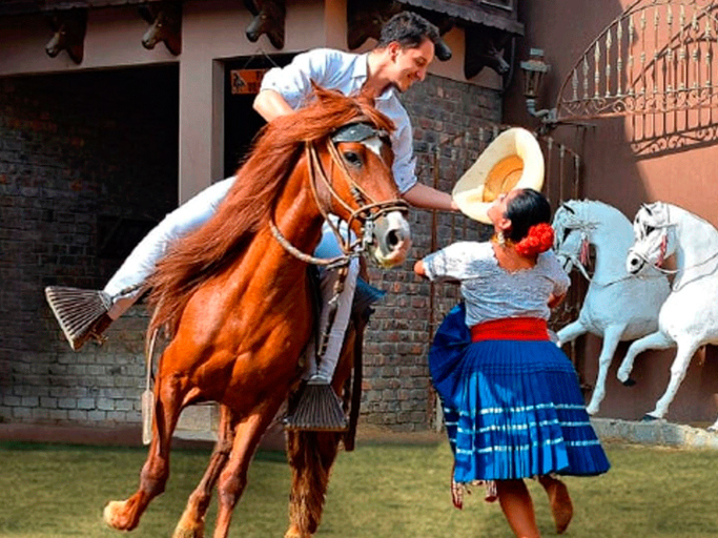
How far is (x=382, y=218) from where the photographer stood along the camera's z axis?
515 centimetres

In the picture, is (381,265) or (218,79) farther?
(218,79)

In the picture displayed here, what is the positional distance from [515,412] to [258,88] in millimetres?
6124

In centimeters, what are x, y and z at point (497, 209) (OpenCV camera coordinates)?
(55, -24, 607)

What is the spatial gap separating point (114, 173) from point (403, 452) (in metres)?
5.30

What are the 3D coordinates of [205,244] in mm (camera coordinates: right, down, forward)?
(-592, -95, 5902)

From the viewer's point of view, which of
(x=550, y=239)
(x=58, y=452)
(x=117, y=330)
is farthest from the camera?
(x=117, y=330)

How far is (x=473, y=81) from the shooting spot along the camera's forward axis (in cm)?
1347

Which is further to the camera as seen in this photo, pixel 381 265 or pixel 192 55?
pixel 192 55

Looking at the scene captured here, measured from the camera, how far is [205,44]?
12.5m

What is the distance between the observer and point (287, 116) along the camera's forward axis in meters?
5.73

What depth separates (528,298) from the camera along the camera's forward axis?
20.1 ft

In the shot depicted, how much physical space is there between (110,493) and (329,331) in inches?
129

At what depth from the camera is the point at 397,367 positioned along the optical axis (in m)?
12.6

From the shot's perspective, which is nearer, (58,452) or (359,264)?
(359,264)

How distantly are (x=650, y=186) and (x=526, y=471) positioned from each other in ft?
23.7

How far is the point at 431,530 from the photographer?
7.57 metres

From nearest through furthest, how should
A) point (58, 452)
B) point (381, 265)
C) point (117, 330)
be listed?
point (381, 265), point (58, 452), point (117, 330)

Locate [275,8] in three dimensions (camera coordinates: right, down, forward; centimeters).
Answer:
(-66, -205, 1207)

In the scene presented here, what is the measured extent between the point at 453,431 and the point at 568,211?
639cm

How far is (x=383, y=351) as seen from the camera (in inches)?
489

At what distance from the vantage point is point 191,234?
6.04m

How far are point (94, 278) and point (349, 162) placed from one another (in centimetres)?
987
